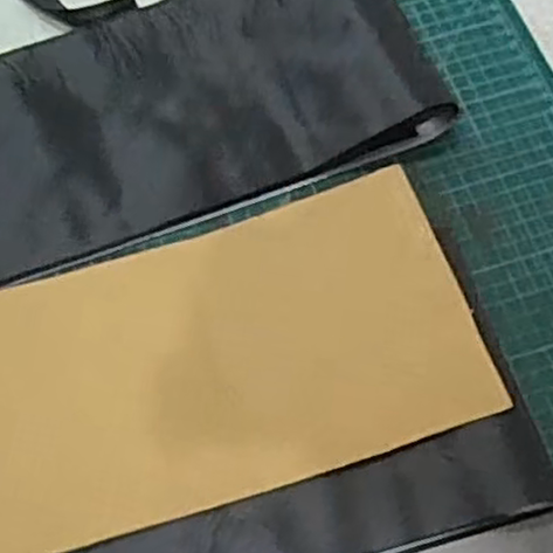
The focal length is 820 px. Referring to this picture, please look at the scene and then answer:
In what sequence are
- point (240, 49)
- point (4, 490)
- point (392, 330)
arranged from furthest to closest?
point (240, 49) → point (392, 330) → point (4, 490)

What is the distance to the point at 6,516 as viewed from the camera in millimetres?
380

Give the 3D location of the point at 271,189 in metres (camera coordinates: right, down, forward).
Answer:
(-0.003, -0.049, 0.465)

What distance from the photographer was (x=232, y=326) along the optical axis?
1.434ft

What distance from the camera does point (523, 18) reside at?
0.525 meters

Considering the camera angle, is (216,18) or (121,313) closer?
(121,313)

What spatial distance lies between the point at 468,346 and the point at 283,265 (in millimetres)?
105

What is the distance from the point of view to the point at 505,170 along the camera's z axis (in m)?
0.480

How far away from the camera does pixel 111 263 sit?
44.1cm

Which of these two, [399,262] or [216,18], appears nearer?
[399,262]

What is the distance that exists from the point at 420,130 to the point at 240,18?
12.6 centimetres

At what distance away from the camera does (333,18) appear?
0.496 m

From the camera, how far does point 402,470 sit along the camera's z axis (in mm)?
398

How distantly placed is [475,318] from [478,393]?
1.50 inches

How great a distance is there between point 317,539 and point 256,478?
0.040 m

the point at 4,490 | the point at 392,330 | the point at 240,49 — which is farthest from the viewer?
the point at 240,49

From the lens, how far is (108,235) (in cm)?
45.2

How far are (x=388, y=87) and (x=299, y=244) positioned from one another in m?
0.114

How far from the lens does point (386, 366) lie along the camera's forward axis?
42.1 cm

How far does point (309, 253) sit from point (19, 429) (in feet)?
0.583

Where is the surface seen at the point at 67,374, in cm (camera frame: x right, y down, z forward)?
(-10.8, 5.1, 41.5)

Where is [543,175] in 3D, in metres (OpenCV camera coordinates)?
(0.149, -0.056, 0.479)

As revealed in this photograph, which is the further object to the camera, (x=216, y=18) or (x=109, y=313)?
(x=216, y=18)
